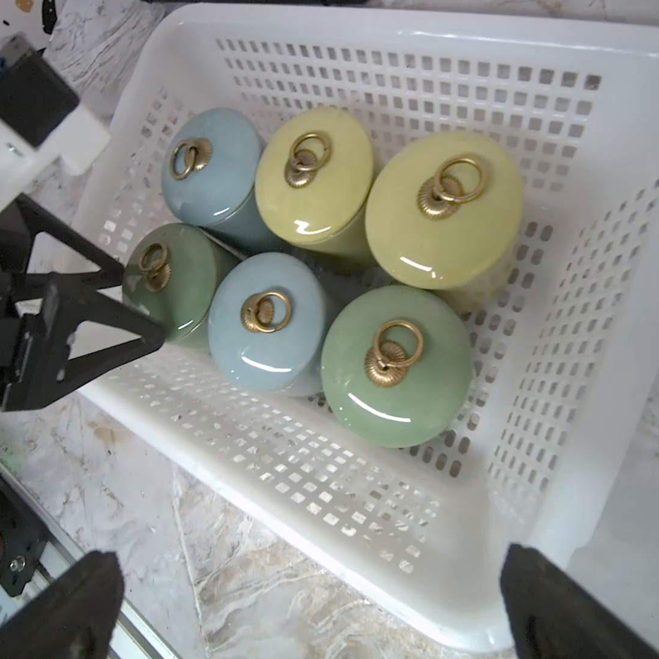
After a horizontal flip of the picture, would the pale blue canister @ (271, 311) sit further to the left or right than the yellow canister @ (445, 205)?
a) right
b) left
a)
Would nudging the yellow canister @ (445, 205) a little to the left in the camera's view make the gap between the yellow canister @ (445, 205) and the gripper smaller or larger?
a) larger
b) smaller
b)
